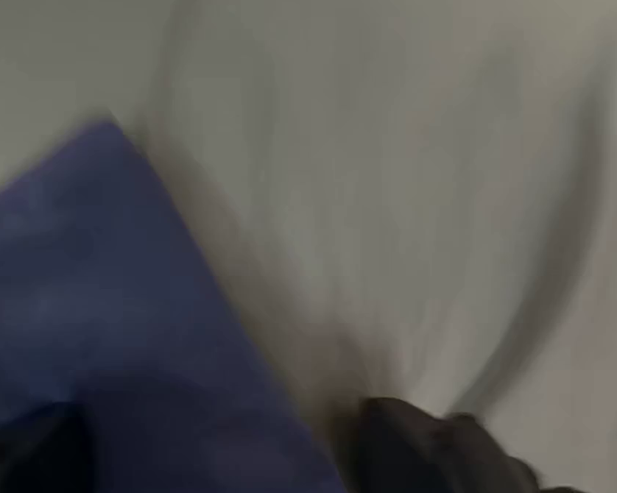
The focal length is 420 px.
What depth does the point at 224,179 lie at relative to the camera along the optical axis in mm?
117

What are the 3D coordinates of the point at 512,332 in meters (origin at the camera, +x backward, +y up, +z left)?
(-0.105, -0.023, -0.056)

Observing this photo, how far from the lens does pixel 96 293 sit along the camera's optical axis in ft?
0.333

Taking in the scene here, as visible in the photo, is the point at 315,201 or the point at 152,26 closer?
the point at 315,201

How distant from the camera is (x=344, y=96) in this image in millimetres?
132

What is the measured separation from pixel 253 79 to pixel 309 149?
3.4cm

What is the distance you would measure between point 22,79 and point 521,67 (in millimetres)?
199

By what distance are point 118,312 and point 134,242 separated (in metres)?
0.020

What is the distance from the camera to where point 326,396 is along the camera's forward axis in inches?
3.79

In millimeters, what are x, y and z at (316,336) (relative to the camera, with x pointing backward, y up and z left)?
(-101, -22, -2)

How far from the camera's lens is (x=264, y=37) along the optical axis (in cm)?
14.1

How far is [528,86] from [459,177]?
5.9 centimetres

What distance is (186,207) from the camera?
11.3 cm

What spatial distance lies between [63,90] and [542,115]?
176 mm

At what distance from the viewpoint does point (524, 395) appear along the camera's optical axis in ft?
0.325

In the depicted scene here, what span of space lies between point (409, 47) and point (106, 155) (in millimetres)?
114

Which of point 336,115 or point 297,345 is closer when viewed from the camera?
point 297,345

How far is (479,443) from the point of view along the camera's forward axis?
3.00 inches

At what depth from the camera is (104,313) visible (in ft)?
0.337

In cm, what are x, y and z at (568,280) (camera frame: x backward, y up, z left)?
(-11.2, -1.1, -7.9)
